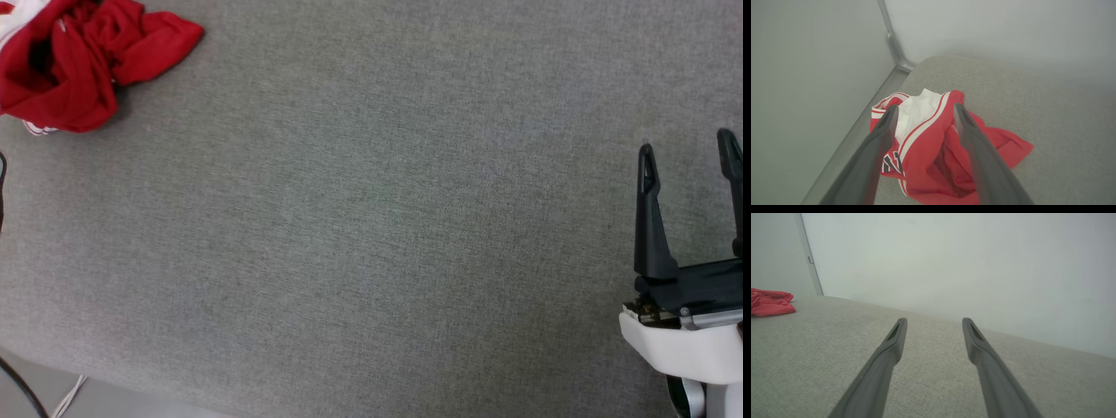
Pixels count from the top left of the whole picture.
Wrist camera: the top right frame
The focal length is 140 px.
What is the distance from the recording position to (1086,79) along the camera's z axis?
40.0 cm

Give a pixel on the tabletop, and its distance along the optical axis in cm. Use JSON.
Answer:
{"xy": [1050, 113], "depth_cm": 25.9}

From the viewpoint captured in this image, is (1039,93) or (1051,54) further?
(1051,54)

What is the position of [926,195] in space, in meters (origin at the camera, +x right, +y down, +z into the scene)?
(-0.008, 0.106, 0.147)

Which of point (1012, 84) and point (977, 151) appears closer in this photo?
point (977, 151)

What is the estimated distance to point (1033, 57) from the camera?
43.0 cm

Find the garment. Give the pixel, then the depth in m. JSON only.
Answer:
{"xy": [927, 148], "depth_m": 0.168}

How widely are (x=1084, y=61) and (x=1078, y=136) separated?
0.910 ft

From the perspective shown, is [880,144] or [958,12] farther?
[958,12]

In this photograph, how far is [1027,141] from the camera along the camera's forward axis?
0.23 metres

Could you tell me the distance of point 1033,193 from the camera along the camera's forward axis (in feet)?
0.62

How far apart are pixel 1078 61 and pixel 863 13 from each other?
65.1 cm

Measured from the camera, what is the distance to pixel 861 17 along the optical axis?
417mm

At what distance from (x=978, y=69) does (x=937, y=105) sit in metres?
0.17

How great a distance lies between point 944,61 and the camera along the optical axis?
36.7 centimetres

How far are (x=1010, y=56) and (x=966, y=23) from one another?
0.18 m

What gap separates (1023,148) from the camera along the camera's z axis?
0.690 feet

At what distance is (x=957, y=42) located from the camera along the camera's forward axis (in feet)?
1.71

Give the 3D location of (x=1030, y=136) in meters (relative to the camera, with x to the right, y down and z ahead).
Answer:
(0.168, 0.067, 0.235)
